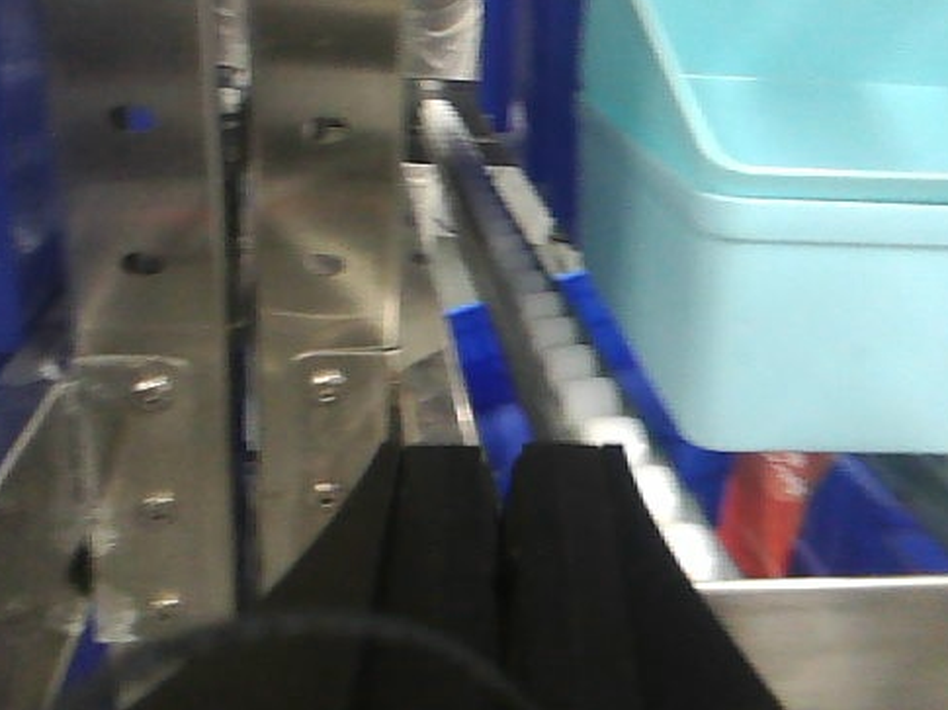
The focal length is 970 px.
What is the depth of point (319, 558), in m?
0.097
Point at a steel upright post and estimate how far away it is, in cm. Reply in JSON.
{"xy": [215, 196], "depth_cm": 30.1}
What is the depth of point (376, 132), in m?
0.309
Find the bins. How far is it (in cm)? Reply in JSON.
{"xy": [859, 296], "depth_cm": 35.1}
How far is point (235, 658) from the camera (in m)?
0.074
